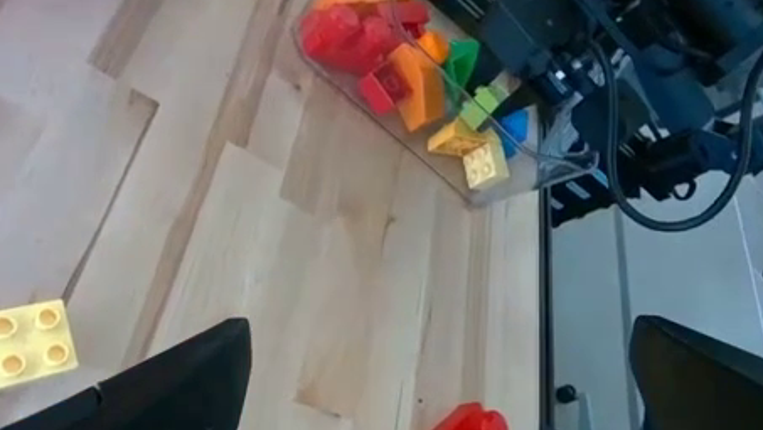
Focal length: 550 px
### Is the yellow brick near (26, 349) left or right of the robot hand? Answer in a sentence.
For alignment with the yellow brick near (26, 349), the direction of travel is left.

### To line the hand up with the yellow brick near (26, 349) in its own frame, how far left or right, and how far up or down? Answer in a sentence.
In gripper coordinates, pointing the fingers straight at the yellow brick near (26, 349) calls for a shift of 6.5 in left and 2.5 in down.

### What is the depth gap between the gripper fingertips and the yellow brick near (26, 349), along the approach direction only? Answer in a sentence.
Along the tool axis, the yellow brick near (26, 349) sits beyond the tool tip by 3.9 in.

